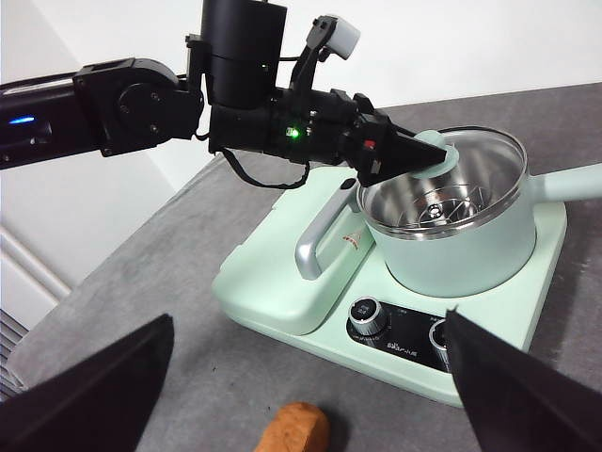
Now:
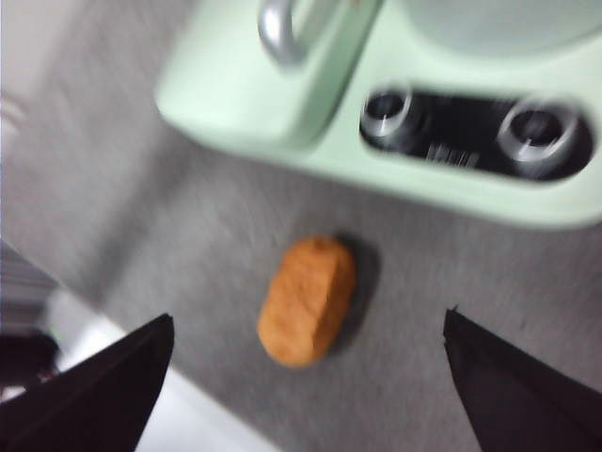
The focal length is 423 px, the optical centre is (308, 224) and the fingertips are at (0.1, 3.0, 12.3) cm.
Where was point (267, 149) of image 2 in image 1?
[283, 331]
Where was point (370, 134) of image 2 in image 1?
[352, 329]
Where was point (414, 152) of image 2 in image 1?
[378, 344]
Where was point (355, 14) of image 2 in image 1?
[354, 254]
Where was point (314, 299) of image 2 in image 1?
[296, 445]
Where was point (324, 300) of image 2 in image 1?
[303, 447]
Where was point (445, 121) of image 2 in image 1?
[398, 327]
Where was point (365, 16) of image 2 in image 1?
[360, 256]
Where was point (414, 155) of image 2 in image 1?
[378, 346]
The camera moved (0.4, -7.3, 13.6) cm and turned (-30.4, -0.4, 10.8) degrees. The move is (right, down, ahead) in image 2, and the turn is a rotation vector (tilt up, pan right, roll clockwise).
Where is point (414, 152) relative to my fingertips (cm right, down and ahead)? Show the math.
Same point in image 1: (378, 344)
Lens distortion: small
Corrected for the turn = (378, 344) rotated by (30.4, 0.4, -10.8) degrees = (381, 100)
Parallax in y = 100 - 152 = -52 px
Pixels from centre = 100 - 224 = -124 px
Depth = (focal length · move down - pixels from centre · move ahead) / parallax = (423 · (-7.3) - (-124) · 13.6) / (-52) = (-3087.9 - (-1686.4)) / (-52) = -1401.5 / (-52) = 27.0 cm
Right of the camera = (x - centre x) · depth / focal length = (414 - 308) · 27.0 / 423 = 6.8 cm
Down from the camera = (y - centre y) · depth / focal length = (152 - 224) · 27.0 / 423 = -4.6 cm
From the fingertips = (right, down, depth) - fingertips = (6.8, -4.6, 27.0) - (0.1, 3.0, 12.3) = (6.7, -7.6, 14.7) cm
Between the fingers? no
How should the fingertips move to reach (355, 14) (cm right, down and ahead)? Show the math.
Same point in image 1: (354, 254)
Lens distortion: small, but there's too little parallax to triangulate reliably
Depth by eye ≈ 29.6 cm
Right of the camera = (x - centre x) · depth / focal length = (355 - 308) · 29.6 / 423 = 3.3 cm
Down from the camera = (y - centre y) · depth / focal length = (14 - 224) · 29.6 / 423 = -14.7 cm
From the fingertips = (right, down, depth) - fingertips = (3.3, -14.7, 29.6) - (0.1, 3.0, 12.3) = (3.2, -17.7, 17.3) cm
Between the fingers? no
